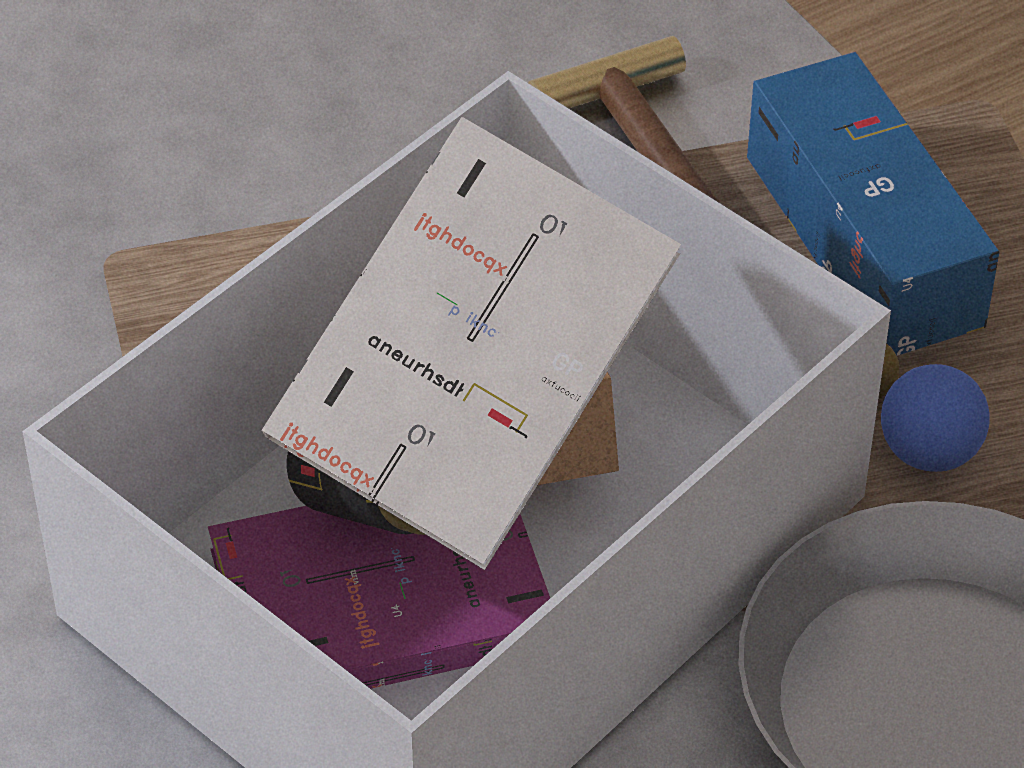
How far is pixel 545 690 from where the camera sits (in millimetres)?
1632

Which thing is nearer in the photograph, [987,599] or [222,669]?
[222,669]

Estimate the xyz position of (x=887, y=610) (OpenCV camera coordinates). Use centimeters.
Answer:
(22.5, 13.6, 179.2)

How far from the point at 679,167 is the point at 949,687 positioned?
1.428ft

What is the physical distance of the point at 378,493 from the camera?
5.502ft

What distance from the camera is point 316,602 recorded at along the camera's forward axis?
69.48 inches

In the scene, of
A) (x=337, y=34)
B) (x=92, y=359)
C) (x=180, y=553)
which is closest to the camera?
(x=180, y=553)

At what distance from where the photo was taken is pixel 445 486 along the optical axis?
5.501ft

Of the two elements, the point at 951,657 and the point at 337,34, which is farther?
the point at 337,34

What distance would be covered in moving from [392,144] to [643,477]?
1.130 feet

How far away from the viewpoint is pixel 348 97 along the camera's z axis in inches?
82.40

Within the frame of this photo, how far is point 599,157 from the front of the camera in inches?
72.14

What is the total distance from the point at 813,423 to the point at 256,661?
0.35 m

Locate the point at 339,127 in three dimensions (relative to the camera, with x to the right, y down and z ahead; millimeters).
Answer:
(-120, -178, 2073)

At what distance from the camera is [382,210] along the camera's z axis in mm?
1820

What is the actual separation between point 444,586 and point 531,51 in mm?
504

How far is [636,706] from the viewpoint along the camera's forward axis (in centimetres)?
174.6
